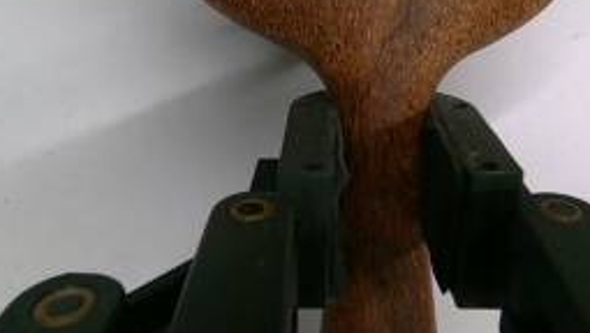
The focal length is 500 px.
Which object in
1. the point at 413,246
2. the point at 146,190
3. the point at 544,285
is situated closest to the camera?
the point at 544,285

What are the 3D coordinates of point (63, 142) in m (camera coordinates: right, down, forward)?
(-0.057, -0.006, 0.130)

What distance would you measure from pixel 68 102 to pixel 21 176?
0.021m

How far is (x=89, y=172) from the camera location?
0.130 m

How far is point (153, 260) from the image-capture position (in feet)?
0.434

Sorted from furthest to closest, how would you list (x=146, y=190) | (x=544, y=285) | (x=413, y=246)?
(x=146, y=190) → (x=413, y=246) → (x=544, y=285)

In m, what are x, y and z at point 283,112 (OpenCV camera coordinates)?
(-0.003, -0.015, 0.136)

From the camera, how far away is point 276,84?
0.445 feet

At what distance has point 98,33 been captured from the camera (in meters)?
0.131

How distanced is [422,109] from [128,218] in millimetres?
81

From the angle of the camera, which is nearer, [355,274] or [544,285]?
[544,285]

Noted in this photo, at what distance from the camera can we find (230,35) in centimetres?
13.4

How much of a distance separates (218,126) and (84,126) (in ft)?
0.107

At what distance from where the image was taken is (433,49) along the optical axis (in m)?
0.083

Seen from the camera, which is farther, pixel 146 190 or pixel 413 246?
pixel 146 190

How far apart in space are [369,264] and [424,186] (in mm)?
18

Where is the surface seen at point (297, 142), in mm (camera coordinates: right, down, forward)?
(1, -4, 83)

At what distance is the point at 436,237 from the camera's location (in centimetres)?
8.5

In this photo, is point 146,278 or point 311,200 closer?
point 311,200

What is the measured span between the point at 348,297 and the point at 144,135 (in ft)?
0.227

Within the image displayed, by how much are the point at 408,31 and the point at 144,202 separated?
0.269 feet

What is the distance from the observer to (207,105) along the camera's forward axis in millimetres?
134

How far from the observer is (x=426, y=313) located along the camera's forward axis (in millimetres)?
92
